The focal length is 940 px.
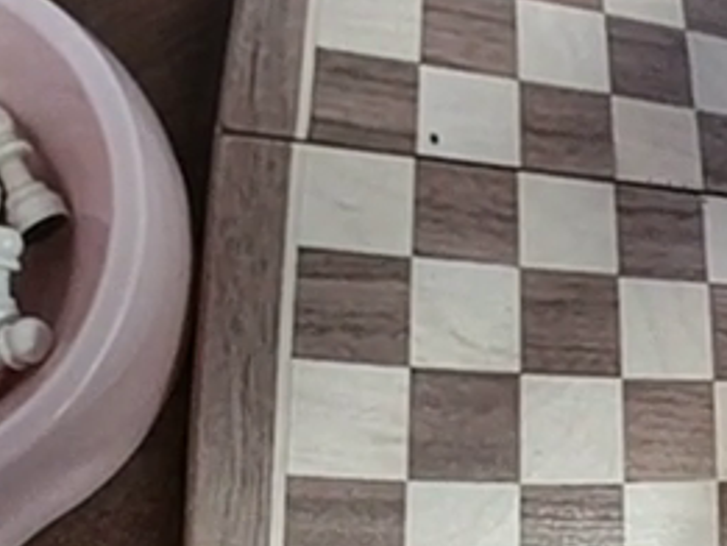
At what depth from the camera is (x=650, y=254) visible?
267mm

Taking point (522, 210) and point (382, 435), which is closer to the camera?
point (382, 435)

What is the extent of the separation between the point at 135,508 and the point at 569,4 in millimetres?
199

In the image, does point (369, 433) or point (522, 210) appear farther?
point (522, 210)

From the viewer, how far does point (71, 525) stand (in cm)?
23.8

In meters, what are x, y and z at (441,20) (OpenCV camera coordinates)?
(0.023, -0.075, 0.271)

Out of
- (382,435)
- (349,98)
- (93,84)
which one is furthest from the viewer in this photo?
(349,98)

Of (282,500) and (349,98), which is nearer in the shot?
(282,500)

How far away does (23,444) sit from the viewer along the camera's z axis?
0.194 metres

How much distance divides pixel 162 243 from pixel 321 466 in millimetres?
67

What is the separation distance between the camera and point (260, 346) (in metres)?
0.237

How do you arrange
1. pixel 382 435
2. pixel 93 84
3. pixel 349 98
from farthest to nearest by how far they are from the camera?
1. pixel 349 98
2. pixel 382 435
3. pixel 93 84

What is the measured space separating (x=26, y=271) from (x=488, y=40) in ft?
0.488

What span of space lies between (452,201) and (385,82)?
0.039 metres

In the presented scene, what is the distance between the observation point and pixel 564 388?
25.1 centimetres

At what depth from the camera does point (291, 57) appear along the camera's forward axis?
0.258 m

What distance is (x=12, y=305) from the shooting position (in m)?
0.226

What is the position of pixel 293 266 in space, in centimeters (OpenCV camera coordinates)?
(-1.8, -0.2, 24.3)

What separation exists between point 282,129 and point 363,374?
69 millimetres

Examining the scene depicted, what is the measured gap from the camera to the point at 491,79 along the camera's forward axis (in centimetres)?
27.0

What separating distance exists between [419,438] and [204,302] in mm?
64

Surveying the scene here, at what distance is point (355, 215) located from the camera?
9.85 inches

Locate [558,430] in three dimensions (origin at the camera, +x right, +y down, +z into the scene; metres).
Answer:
(0.052, 0.043, 0.248)
